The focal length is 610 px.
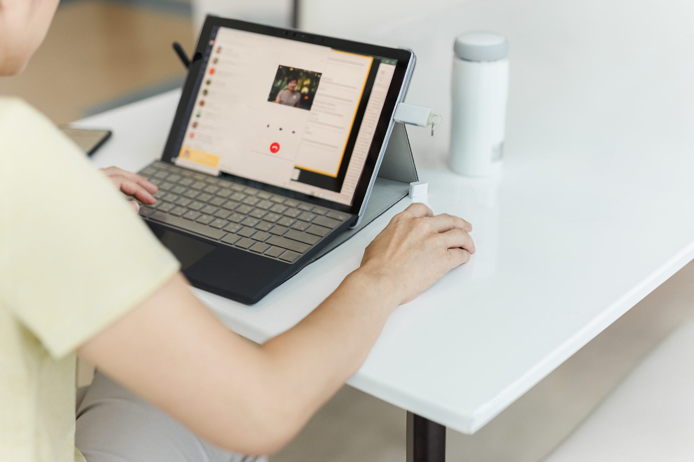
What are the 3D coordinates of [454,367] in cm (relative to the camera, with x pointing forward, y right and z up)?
(60, 11, -13)

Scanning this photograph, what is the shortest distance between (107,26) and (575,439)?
496 cm

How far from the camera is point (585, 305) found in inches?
26.5

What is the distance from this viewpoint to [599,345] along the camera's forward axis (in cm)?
165

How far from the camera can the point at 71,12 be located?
202 inches

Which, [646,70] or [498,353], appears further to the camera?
[646,70]

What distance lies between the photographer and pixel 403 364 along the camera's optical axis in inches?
24.0

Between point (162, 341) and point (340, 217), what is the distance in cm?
41

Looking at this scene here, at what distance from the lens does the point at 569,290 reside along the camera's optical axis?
2.30ft

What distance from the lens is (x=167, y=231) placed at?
2.73 feet

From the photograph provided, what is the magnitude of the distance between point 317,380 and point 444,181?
51cm

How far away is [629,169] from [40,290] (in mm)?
853

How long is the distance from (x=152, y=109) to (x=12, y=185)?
911 mm

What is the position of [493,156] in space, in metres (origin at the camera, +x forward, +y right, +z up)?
(0.97, 0.23, 0.12)

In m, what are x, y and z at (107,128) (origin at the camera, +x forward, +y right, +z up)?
(1.19, -0.46, 0.20)

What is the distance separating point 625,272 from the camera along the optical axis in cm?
72

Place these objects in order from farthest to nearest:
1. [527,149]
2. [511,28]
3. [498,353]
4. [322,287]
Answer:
1. [511,28]
2. [527,149]
3. [322,287]
4. [498,353]

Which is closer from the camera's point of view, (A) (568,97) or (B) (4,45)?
(B) (4,45)

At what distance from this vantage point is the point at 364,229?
0.85 m

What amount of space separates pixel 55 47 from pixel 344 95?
4.17 meters

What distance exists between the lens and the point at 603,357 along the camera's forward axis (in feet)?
5.31

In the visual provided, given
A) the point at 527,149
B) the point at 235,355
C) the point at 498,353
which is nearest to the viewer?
the point at 235,355
